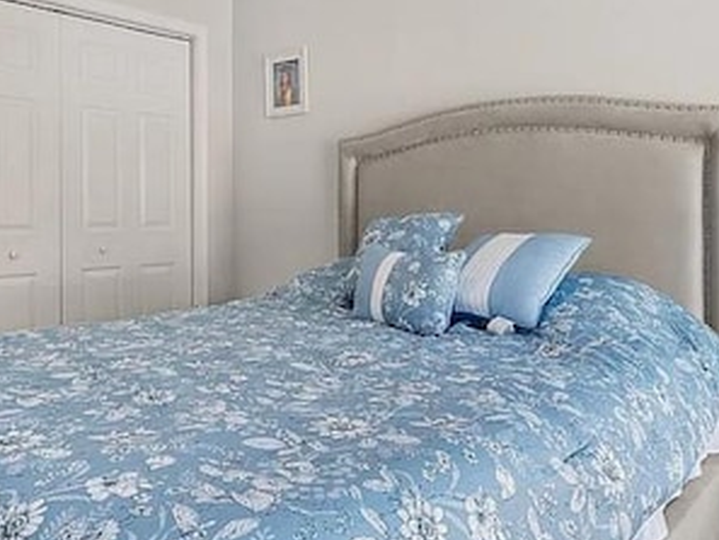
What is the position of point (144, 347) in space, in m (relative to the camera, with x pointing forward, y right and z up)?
(1.89, -0.58, -0.20)

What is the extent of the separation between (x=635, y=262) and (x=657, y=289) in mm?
110

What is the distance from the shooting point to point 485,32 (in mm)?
2809

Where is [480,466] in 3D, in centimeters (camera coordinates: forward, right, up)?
(115, 19, -30)

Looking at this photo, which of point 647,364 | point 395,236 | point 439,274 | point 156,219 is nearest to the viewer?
point 647,364

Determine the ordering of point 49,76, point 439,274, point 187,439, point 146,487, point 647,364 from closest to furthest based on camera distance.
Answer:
point 146,487
point 187,439
point 647,364
point 439,274
point 49,76

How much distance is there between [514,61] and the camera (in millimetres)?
2742

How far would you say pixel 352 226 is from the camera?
10.4 ft

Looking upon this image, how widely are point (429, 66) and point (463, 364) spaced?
1.66 metres

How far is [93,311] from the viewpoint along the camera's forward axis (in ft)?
10.9

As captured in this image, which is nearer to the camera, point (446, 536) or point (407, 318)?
point (446, 536)

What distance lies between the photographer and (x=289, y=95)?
350 centimetres

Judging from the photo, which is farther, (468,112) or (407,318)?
(468,112)

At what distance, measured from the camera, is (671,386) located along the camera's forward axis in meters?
1.81

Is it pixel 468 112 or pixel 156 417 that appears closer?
pixel 156 417

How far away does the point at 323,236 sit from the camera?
3440mm

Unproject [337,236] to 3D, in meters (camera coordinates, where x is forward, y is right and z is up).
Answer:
(3.30, -0.11, 0.17)

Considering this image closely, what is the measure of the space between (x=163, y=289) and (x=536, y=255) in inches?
84.0

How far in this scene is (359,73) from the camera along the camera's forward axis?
10.5ft

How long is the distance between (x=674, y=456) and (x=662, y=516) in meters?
0.14

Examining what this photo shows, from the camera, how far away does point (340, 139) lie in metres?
3.30

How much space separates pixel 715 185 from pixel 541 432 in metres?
1.34

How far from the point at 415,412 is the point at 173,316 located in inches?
51.3
